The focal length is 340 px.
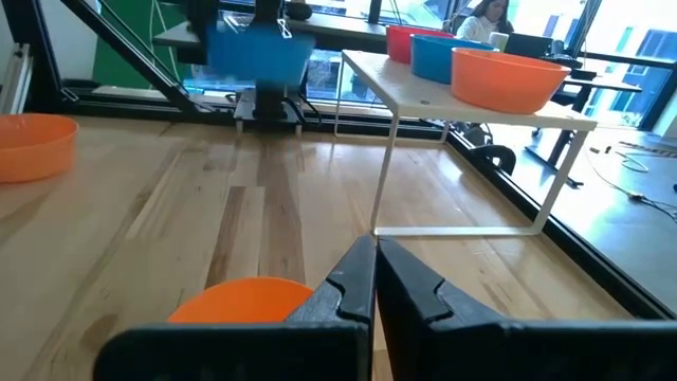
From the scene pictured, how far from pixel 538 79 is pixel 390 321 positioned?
33.2cm

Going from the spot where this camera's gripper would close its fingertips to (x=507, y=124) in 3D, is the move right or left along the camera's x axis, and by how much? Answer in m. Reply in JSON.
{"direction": "right", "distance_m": 0.157}

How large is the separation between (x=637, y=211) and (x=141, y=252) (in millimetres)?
2910

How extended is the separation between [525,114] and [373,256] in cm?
33.6

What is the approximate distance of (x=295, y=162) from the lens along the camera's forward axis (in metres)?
0.54

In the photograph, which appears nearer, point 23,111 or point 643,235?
point 23,111

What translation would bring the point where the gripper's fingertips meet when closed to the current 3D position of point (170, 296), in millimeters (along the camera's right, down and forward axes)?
(-155, 67, 179)

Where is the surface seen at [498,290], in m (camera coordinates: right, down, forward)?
(0.153, 0.096, 0.345)

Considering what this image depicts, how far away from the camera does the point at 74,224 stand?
13.74 inches

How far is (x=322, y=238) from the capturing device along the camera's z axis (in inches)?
15.02

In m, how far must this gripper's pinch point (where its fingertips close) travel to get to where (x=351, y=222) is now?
0.31

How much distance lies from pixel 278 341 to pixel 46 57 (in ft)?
2.31

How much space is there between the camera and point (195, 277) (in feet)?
1.01

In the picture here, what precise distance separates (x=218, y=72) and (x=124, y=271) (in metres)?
0.22

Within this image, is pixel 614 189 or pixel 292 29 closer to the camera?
pixel 292 29

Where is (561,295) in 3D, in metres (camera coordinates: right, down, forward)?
(0.219, 0.103, 0.351)

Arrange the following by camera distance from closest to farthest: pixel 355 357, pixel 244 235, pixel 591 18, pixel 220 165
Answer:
pixel 355 357 < pixel 244 235 < pixel 220 165 < pixel 591 18

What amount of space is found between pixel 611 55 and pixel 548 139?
1.21 metres

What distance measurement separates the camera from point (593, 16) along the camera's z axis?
10.792 ft

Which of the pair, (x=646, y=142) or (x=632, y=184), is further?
(x=646, y=142)

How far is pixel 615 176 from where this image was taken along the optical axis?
2.82m

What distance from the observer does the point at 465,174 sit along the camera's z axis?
582 mm

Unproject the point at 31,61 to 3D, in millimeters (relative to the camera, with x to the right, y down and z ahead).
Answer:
(-472, -198, 520)

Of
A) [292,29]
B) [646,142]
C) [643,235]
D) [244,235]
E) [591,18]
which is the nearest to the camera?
[244,235]

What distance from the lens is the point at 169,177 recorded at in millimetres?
453

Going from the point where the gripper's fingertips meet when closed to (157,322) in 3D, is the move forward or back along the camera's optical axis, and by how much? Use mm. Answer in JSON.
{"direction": "forward", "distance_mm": 156}

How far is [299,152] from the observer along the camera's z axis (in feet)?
1.87
